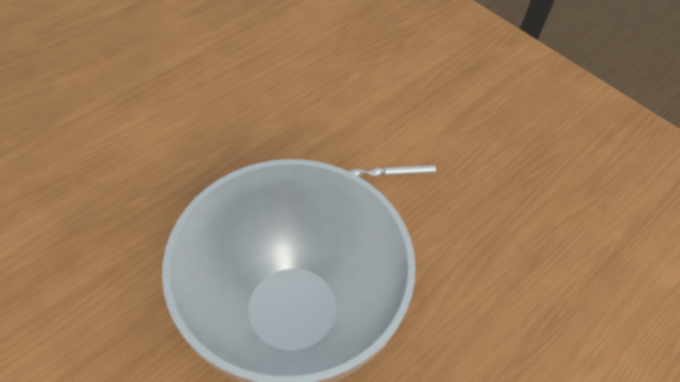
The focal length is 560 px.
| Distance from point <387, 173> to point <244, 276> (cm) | 12.6 cm |
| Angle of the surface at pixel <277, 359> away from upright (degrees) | 45 deg |
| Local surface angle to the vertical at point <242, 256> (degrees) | 41 deg |
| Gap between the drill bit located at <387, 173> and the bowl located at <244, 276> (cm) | 5.4 cm |
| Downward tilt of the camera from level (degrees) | 55 deg |
